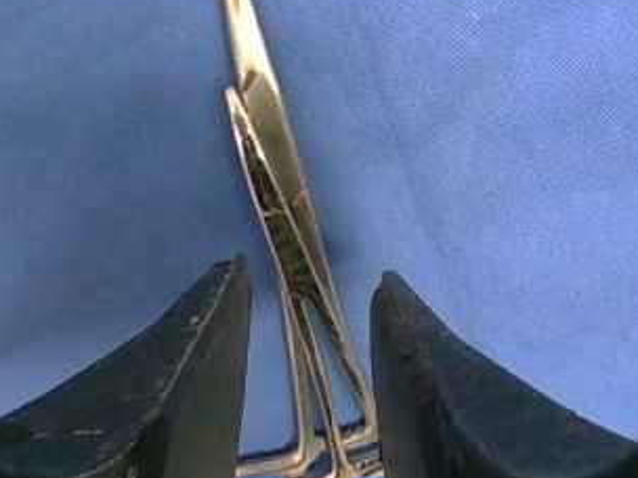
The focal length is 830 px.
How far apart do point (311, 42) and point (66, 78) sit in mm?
40

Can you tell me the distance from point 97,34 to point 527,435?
0.09 meters

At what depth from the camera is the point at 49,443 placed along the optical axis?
0.07m

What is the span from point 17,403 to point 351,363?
0.07 m

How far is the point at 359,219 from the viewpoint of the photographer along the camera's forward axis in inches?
6.17

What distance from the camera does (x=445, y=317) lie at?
0.17m

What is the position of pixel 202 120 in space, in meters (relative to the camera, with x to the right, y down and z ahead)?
(-0.020, -0.020, 0.139)

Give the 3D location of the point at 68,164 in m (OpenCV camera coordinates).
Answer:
(-0.043, -0.013, 0.140)

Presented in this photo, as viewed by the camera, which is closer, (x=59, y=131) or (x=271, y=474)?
(x=59, y=131)

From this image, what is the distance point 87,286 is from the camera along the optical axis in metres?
0.15

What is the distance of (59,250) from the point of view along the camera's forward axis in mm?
149

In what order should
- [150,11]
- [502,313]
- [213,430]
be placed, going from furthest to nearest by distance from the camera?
[502,313]
[150,11]
[213,430]

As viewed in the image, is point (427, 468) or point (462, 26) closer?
point (427, 468)

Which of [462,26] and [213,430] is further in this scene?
[462,26]

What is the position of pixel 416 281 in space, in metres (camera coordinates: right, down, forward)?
(0.020, 0.008, 0.168)

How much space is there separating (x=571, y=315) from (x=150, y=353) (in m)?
0.11

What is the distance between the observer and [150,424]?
79mm

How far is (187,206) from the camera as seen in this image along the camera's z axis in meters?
0.15

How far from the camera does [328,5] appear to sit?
131 mm

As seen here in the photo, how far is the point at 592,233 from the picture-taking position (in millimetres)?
168

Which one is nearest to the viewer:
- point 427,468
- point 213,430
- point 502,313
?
point 427,468

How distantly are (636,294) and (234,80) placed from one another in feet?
0.34

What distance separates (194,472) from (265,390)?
0.09 meters
